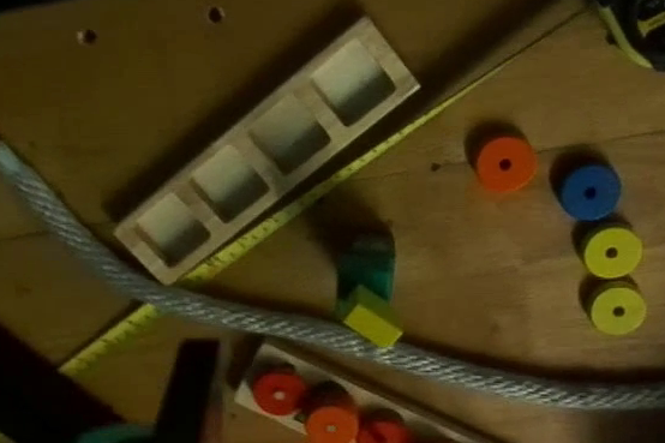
If the box drawn around the yellow block located at <364, 312> is expanded until it covers the blue disc too, which vertical edge of the box stays where it was, the left or right one? Answer in JSON.

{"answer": "left"}

To widen the gap between the blue disc and the yellow block located at <364, 312> by nudging only the yellow block located at <364, 312>, which side of the yellow block located at <364, 312> do you touch, left or right, in the camera's view? Answer in JSON.

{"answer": "right"}

